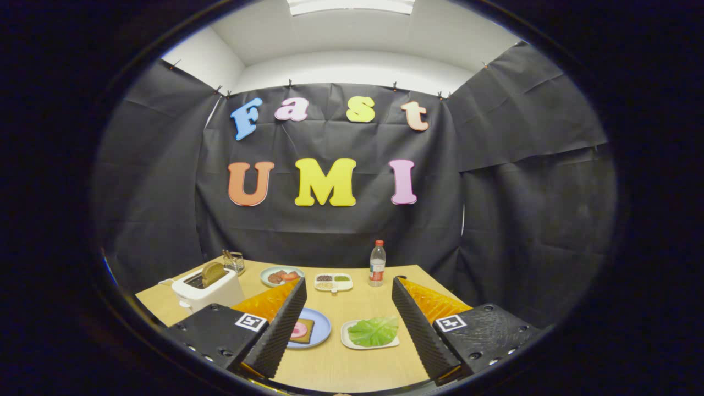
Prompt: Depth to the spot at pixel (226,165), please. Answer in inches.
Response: The distance between the lens and the spot at pixel (226,165) is 35.6 inches.

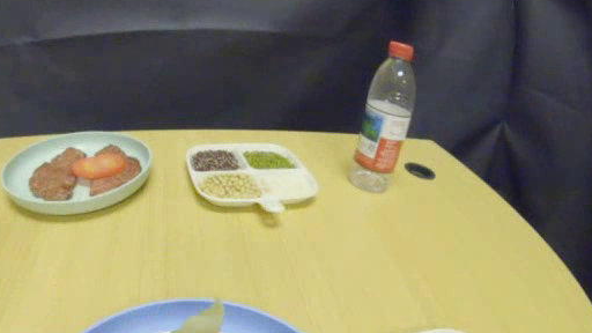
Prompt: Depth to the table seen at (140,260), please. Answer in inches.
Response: The distance between the lens and the table seen at (140,260) is 12.8 inches.

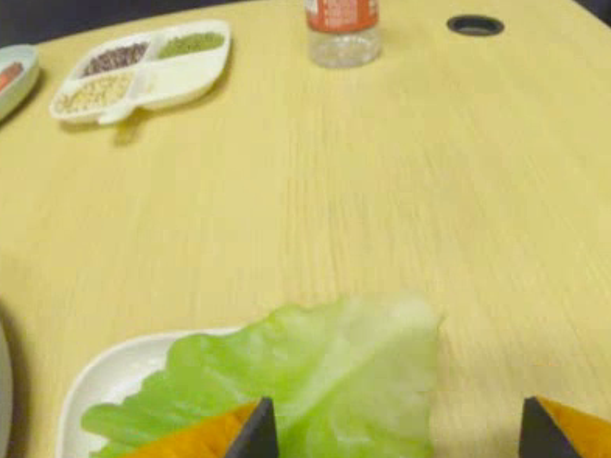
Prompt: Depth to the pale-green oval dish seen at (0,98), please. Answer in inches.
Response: The distance between the lens and the pale-green oval dish seen at (0,98) is 15.8 inches.

